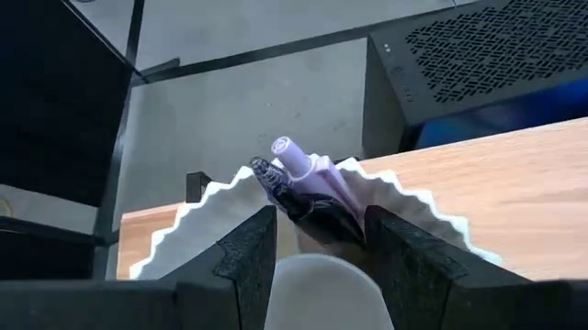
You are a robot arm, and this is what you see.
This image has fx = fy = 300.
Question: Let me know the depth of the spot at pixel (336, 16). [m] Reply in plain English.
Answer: The spot at pixel (336, 16) has a depth from the camera of 1.44 metres.

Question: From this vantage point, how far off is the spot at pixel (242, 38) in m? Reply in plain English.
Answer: From where the picture was taken, the spot at pixel (242, 38) is about 1.51 metres away.

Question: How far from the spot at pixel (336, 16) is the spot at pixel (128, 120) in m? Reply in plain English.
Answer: The distance separating the spot at pixel (128, 120) and the spot at pixel (336, 16) is roughly 1.13 metres.

